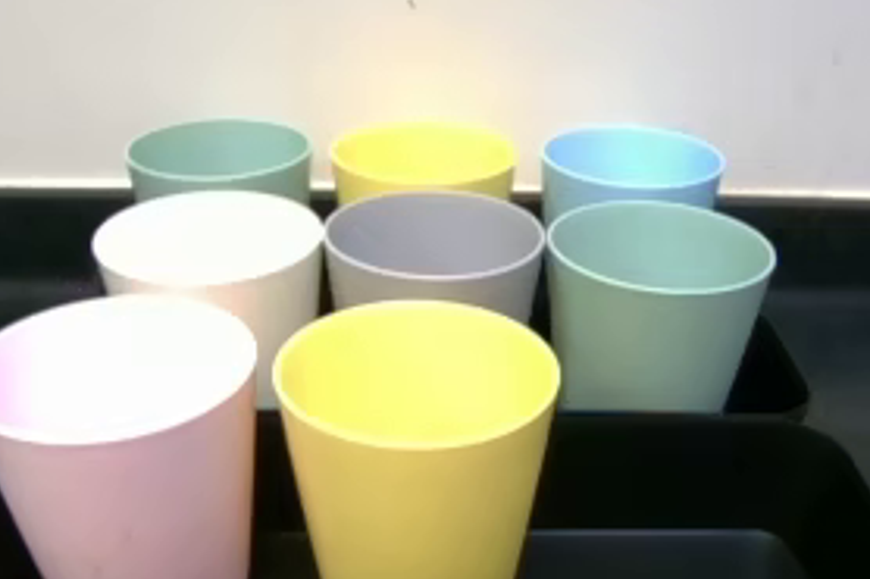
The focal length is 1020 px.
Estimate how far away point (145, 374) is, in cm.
29.5
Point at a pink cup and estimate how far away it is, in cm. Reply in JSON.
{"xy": [101, 392], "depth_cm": 29.3}
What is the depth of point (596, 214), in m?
0.359
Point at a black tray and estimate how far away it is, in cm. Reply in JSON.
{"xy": [715, 574], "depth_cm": 32.8}
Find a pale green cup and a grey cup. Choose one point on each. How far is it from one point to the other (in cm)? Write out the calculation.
Pale green cup: at (639, 251), depth ≈ 36.6 cm
Grey cup: at (430, 242), depth ≈ 37.6 cm
Gap across the image ≈ 7.6 cm
Depth gap = 37.6 − 36.6 = 1.0 cm
Straight-line distance = √(gap across the image² + depth gap²) = √(7.6² + 1.0²) = 7.7 cm
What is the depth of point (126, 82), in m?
0.448
